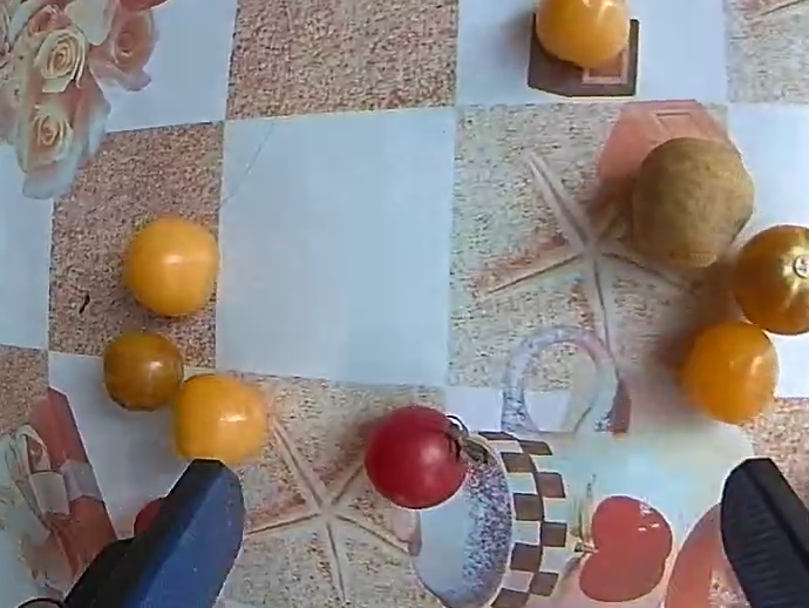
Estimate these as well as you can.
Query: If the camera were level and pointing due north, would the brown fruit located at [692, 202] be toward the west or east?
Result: east
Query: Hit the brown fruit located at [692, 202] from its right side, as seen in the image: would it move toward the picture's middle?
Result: yes
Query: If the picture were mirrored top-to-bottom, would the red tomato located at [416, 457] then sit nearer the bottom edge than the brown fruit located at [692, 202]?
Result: no
